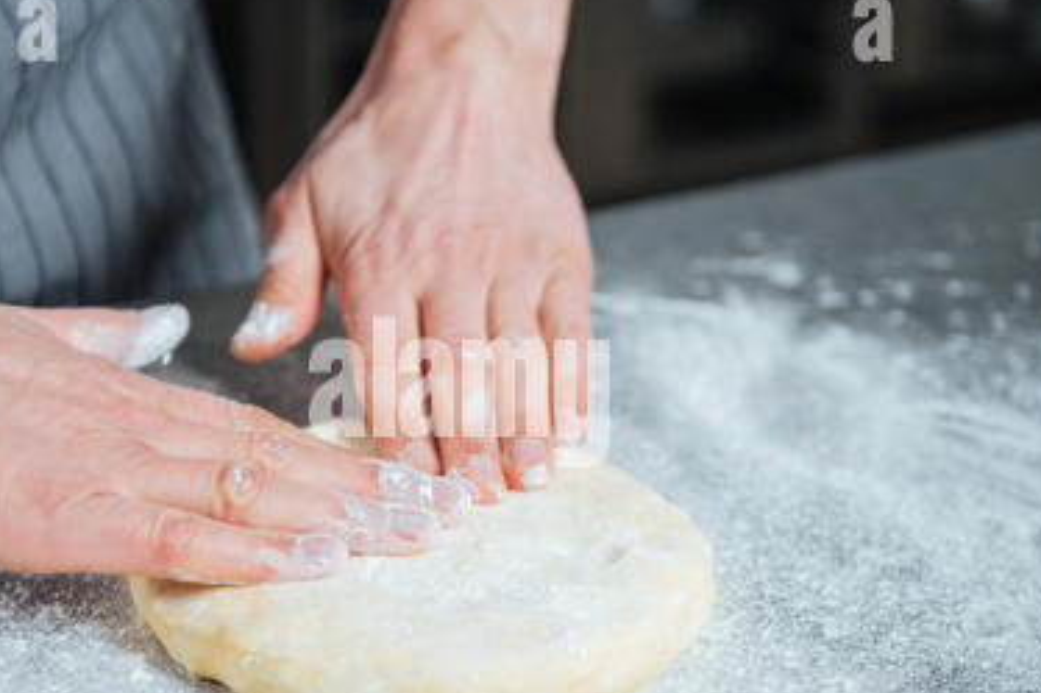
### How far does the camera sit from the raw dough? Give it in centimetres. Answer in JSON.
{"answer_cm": 77.2}

